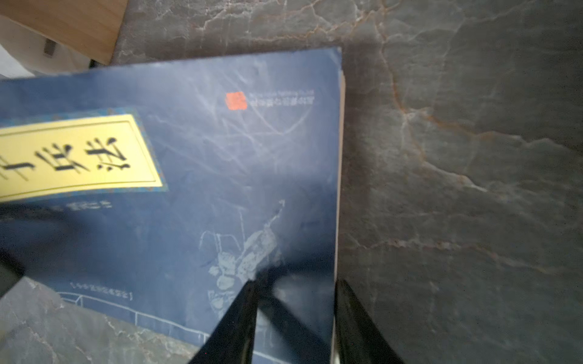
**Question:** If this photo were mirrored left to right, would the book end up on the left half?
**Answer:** no

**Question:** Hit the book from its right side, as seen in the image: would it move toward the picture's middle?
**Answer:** no

